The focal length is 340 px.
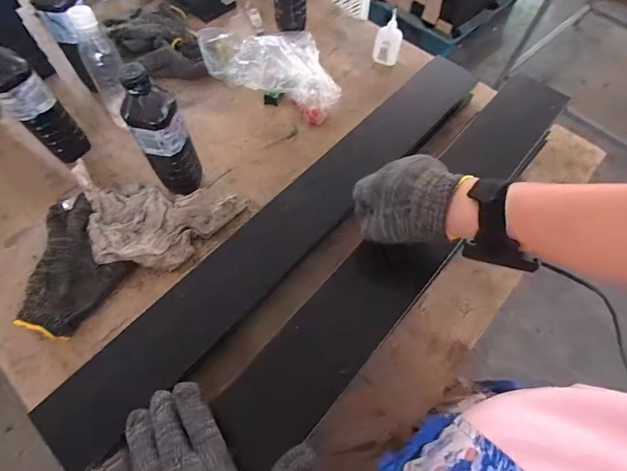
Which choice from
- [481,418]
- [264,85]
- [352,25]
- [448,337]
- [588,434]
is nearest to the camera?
[588,434]

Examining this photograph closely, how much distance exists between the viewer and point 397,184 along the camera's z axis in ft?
1.12

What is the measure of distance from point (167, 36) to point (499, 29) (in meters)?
2.14

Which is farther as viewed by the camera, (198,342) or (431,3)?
(431,3)

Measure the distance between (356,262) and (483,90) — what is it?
0.43 meters

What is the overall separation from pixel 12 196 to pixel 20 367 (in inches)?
11.25

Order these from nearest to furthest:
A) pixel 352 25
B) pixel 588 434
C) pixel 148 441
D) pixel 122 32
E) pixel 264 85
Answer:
pixel 588 434 < pixel 148 441 < pixel 264 85 < pixel 122 32 < pixel 352 25

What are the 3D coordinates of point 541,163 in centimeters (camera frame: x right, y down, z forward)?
(39.0, -12.2, 59.6)

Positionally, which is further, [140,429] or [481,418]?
[140,429]

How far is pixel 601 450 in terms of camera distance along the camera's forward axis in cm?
17.0

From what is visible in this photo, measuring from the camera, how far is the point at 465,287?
50.5cm

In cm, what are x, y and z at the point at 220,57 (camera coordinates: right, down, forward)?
(-17.1, -32.8, 63.5)

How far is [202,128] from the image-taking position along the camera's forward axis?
61.9 centimetres

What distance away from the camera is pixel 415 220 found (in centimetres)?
33.0

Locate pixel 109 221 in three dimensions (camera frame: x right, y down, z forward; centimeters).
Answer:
(-29.9, -2.0, 50.2)

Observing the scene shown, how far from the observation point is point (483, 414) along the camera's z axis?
241 mm

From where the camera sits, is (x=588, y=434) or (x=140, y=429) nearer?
(x=588, y=434)

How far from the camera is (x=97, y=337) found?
44.9 centimetres

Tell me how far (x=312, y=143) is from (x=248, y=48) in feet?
0.68

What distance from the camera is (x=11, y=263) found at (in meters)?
0.48

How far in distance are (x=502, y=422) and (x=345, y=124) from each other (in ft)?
1.69

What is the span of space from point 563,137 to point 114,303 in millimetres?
761

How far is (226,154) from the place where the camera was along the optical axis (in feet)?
1.96
